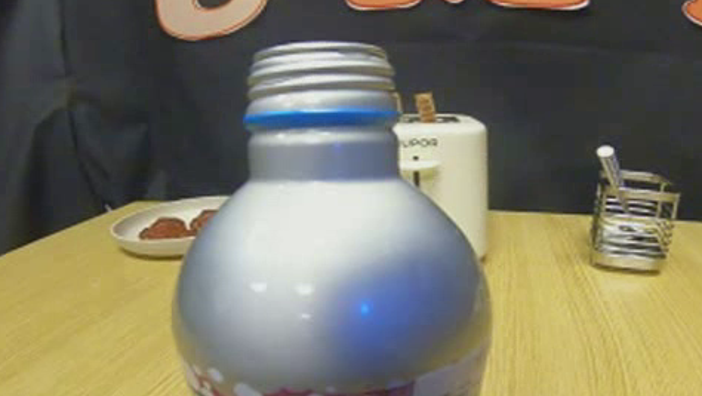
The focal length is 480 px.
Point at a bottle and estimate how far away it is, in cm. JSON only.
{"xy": [331, 288], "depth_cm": 8.0}
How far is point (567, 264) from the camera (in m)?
0.481
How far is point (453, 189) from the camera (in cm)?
48.9
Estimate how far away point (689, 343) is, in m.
0.298
